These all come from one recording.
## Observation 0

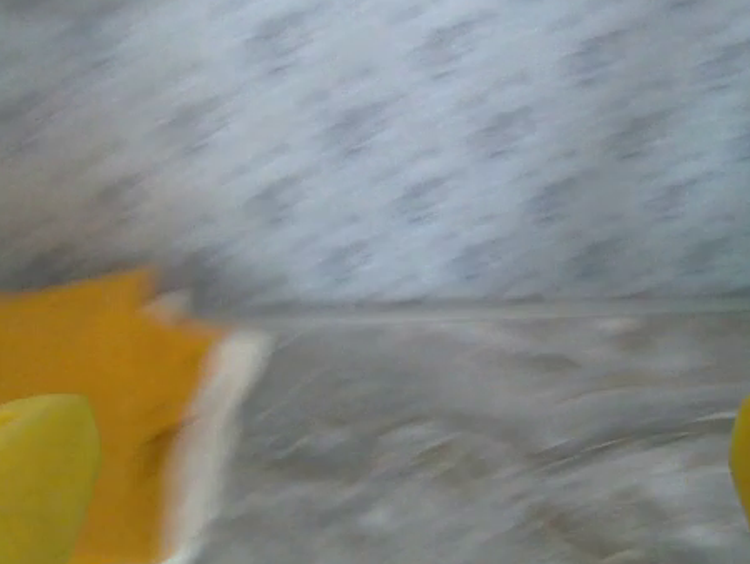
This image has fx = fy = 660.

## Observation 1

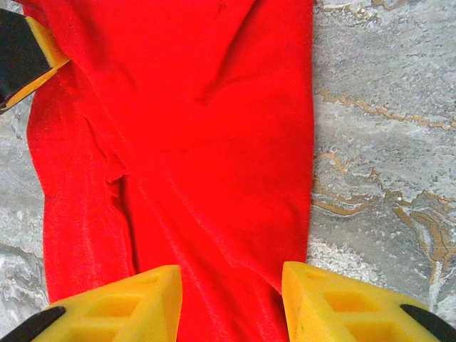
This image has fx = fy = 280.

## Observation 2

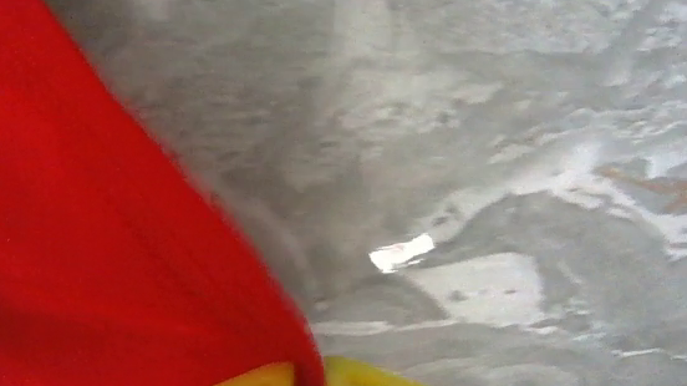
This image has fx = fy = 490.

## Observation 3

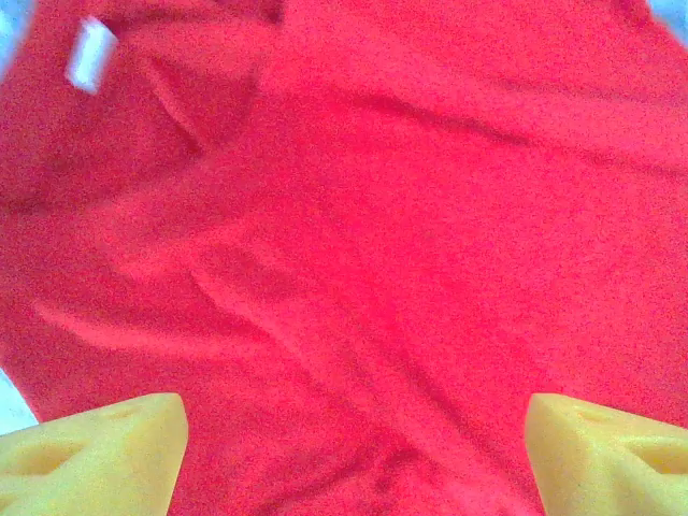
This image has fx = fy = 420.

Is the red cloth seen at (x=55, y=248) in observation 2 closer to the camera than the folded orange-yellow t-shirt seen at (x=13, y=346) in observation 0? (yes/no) yes
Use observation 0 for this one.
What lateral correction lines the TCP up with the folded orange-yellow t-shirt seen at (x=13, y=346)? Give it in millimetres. 254 millimeters left
